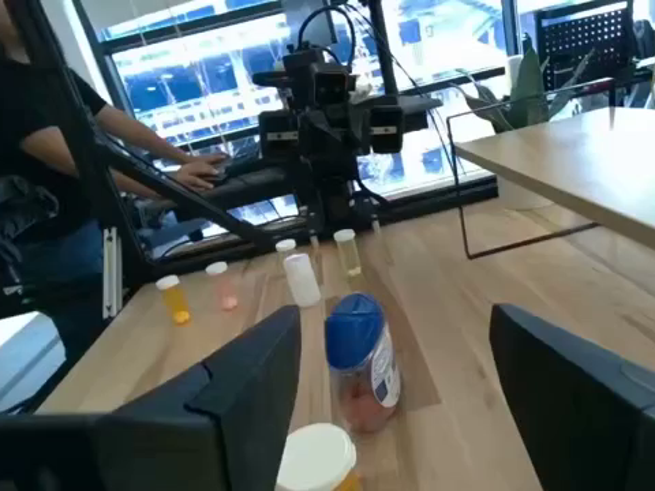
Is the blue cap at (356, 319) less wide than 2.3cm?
no
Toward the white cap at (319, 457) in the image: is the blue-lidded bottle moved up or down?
down
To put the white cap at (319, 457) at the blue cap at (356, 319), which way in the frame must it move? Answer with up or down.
up
